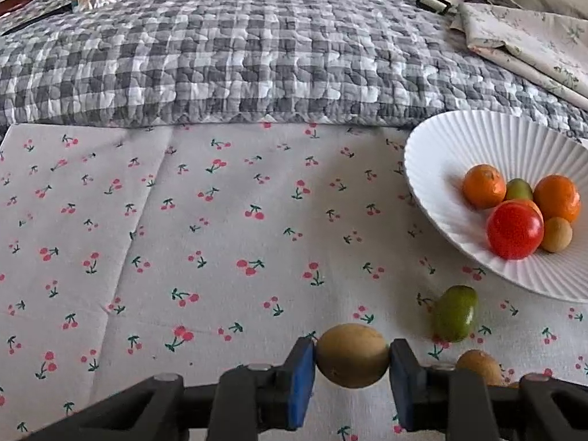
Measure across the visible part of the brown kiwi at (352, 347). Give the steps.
True span ≈ 2.2 cm
Opposite edges: (352, 322), (352, 389)
Span in the image = 389 − 322 = 67 px
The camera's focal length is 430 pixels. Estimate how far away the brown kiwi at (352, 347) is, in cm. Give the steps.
Depth = focal length × true span / span in the image = 430 × 2.2 / 67 = 14.1 cm
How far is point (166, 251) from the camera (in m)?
0.270
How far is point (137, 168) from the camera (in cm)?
32.3
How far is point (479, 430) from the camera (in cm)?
7.2
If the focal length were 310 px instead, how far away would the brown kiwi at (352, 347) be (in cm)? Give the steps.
Depth = focal length × true span / span in the image = 310 × 2.2 / 67 = 10.2 cm
